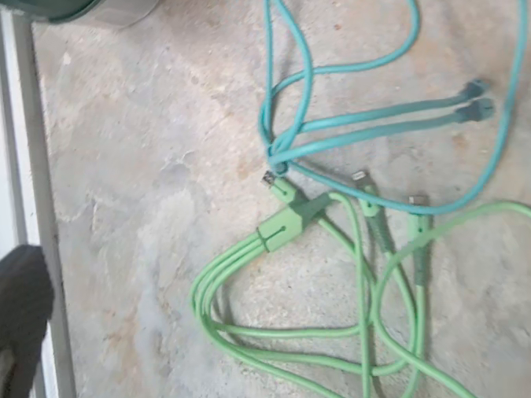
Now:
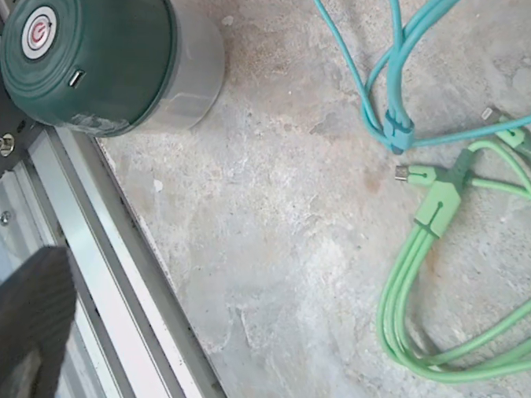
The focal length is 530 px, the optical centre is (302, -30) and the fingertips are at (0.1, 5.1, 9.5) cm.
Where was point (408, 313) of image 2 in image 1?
[222, 284]
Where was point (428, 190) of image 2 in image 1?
[281, 209]
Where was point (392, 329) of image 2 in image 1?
[204, 290]
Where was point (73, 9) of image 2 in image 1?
out of view
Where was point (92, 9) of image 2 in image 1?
out of view
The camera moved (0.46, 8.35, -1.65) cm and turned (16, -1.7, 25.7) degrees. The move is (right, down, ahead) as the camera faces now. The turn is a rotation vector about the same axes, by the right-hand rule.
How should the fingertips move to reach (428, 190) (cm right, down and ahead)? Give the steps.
Same point in image 1: (281, 209)
Lens distortion: small
With the camera's turn undone = (281, 209) rotated by (-16, 1.7, -25.7) degrees = (457, 392)
Disparity in y = 392 - 190 = 202 px
Pixels from centre = 392 - (-30) = 422 px
Depth = (focal length * move down - pixels from centre * move ahead) / disparity = (530 * 8.35 - 422 * (-1.65)) / 202 = (4425.5 - (-696.3)) / 202 = 5121.8 / 202 = 25.4 cm
Right of the camera ≈ 6.1 cm
Down from the camera ≈ 9.8 cm
From the fingertips = (right, down, depth) - fingertips = (6.1, 9.8, 25.4) - (0.1, 5.1, 9.5) = (6.0, 4.7, 15.9) cm
Between the fingers? no
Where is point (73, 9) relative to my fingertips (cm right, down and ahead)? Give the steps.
Same point in image 1: out of view, so can't triangulate
Depth by eye ≈ 27.1 cm
Right of the camera = (x - centre x) * depth / focal length = (73 - 302) * 27.1 / 530 = -11.7 cm
Down from the camera = (y - centre y) * depth / focal length = (9 - (-30)) * 27.1 / 530 = 2.0 cm
From the fingertips = (right, down, depth) - fingertips = (-11.7, 2.0, 27.1) - (0.1, 5.1, 9.5) = (-11.8, -3.1, 17.6) cm
Between the fingers? no
